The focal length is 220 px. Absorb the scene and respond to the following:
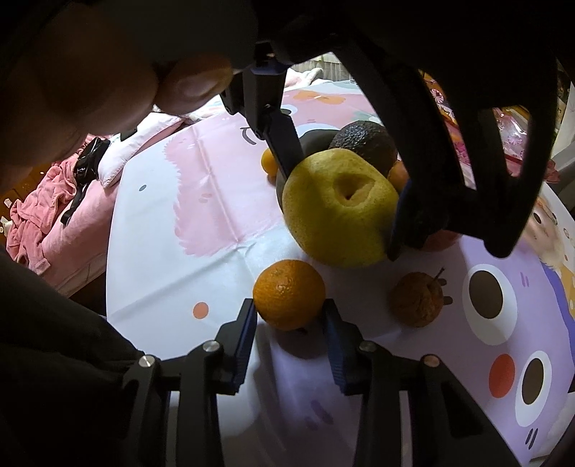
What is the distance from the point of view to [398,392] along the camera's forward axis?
51 mm

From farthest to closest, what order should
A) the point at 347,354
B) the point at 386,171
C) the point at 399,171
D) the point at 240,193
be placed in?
the point at 240,193 → the point at 386,171 → the point at 399,171 → the point at 347,354

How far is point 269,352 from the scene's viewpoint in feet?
0.397

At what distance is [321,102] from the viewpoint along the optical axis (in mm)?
324

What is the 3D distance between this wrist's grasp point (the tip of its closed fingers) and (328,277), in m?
0.034

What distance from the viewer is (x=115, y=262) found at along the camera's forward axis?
0.178 m

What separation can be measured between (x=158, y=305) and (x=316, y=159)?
0.154 metres

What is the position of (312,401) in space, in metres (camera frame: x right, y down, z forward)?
(0.013, 0.087, 0.101)

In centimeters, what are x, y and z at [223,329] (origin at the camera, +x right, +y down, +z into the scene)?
(-3.0, 3.7, 9.3)

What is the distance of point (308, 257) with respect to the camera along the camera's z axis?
154 mm

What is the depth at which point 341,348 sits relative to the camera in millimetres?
78

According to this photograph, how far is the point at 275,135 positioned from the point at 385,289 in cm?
11.6

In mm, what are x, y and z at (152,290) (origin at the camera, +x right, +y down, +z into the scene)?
(-112, 36, 154)

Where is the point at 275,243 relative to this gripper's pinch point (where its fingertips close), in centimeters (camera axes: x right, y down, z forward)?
(-1.0, -3.9, 3.6)

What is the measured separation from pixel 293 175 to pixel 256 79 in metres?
0.056

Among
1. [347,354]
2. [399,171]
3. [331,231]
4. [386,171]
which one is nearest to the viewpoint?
[347,354]

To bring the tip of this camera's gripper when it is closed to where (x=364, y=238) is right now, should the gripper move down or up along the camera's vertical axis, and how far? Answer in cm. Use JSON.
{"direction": "up", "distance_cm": 4.1}

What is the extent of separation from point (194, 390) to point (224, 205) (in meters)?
0.169

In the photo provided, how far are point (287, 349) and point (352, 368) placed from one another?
2.35 inches

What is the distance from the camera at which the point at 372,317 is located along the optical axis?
0.125 meters

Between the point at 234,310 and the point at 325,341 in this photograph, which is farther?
the point at 234,310

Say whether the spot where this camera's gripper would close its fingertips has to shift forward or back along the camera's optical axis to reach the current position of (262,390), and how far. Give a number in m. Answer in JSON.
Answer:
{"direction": "back", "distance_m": 0.021}

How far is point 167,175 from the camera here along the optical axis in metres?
0.249

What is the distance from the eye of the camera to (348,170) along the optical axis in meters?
0.109

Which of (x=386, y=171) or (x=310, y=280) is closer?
(x=310, y=280)

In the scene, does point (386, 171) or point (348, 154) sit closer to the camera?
point (348, 154)

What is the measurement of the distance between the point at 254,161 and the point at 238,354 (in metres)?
0.209
